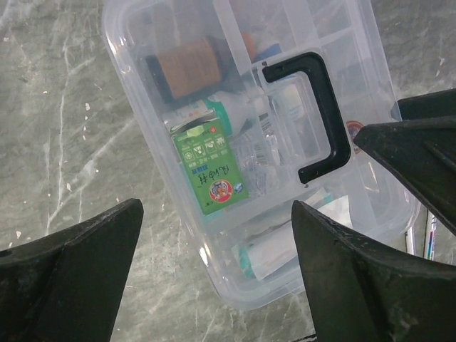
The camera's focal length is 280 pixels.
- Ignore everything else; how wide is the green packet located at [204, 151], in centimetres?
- About 3.2 centimetres.
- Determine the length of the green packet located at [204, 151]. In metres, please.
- About 0.059 metres.
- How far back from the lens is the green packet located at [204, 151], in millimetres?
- About 176 millimetres.
